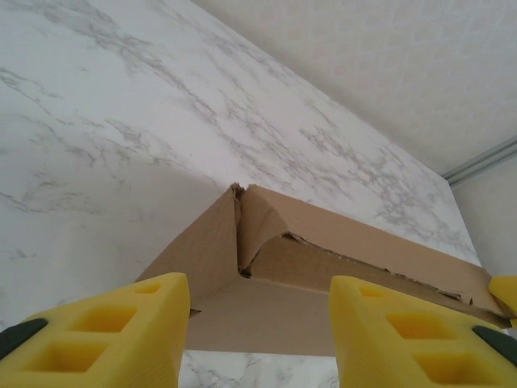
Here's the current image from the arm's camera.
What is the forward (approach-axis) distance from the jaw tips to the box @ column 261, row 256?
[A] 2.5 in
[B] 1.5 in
[B]

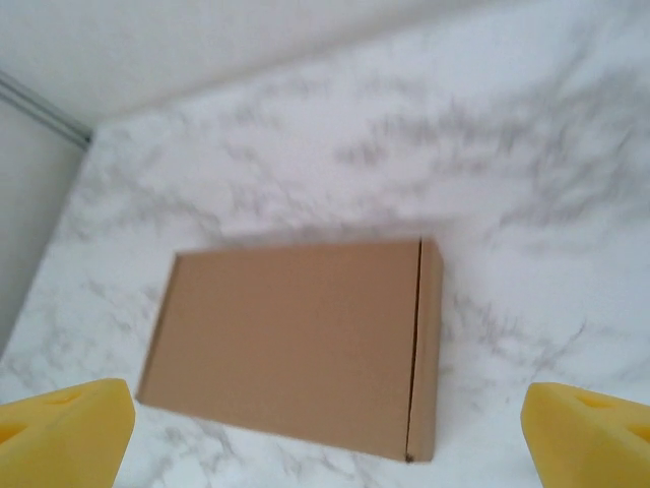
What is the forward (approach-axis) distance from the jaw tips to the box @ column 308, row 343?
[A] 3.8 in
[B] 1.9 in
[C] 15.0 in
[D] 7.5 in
[D]

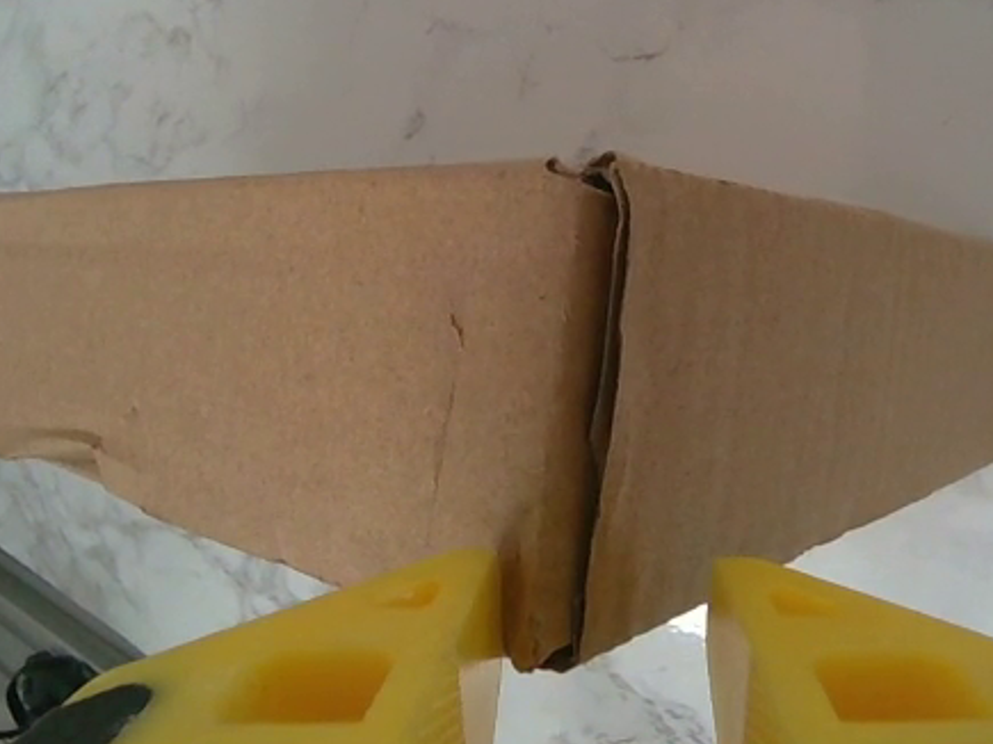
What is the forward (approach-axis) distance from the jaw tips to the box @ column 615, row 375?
0.3 in

